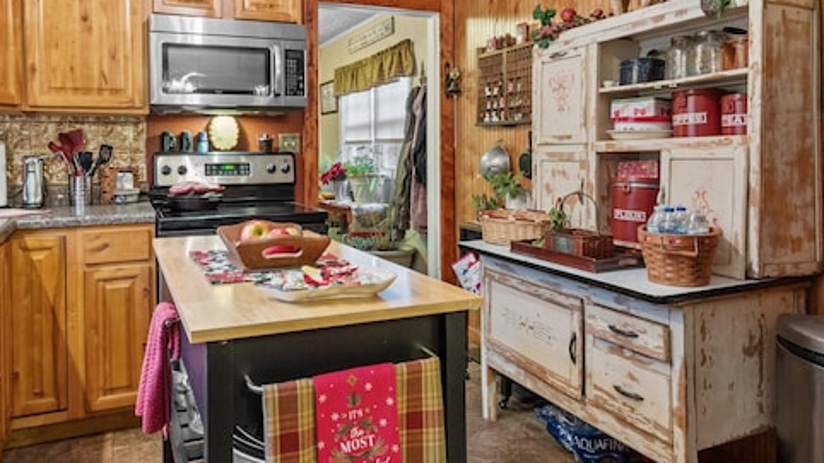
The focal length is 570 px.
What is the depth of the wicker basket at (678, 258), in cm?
180.4
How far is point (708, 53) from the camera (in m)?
2.075
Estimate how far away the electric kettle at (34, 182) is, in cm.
289.6
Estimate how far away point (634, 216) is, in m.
2.350
